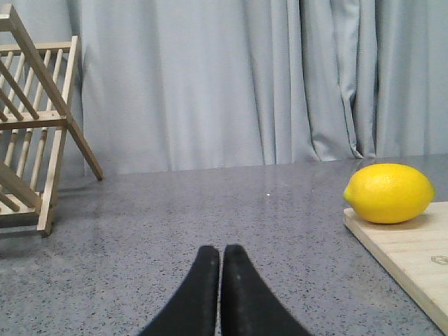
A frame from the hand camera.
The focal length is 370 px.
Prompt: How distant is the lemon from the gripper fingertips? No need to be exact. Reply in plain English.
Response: From the fingertips, the distance to the lemon comes to 12 inches.

